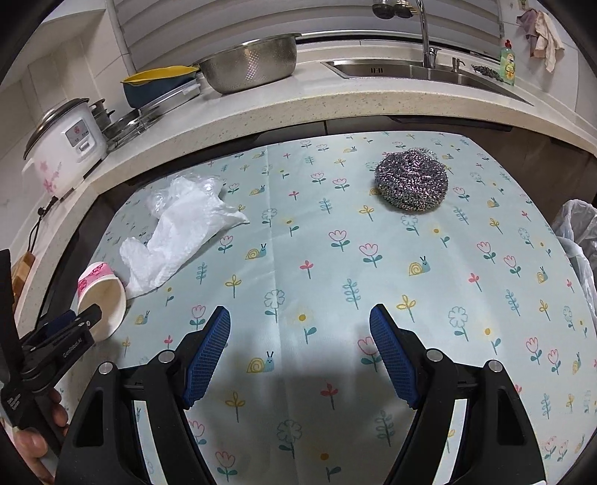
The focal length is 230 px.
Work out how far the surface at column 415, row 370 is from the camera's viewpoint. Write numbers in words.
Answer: Seven centimetres.
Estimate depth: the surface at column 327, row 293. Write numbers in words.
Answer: Seventeen centimetres.
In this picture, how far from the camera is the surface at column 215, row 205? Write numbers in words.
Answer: Twenty-one centimetres.
